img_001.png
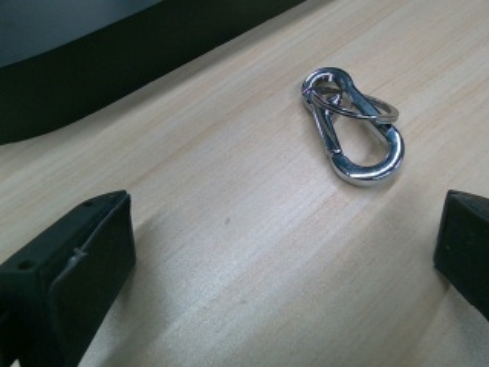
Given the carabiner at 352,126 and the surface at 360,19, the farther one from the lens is the surface at 360,19.
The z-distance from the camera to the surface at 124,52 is 0.11 m.
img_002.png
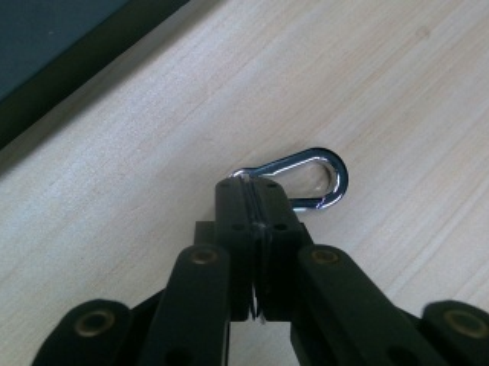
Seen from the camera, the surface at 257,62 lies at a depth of 0.13 m.
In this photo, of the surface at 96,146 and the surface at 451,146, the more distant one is the surface at 451,146.
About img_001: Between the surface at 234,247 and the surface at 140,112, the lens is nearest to the surface at 234,247.
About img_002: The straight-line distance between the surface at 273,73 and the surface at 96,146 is 0.07 m.
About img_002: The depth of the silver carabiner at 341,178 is 0.13 m.
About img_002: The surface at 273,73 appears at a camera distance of 0.13 m.
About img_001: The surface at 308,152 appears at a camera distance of 0.12 m.
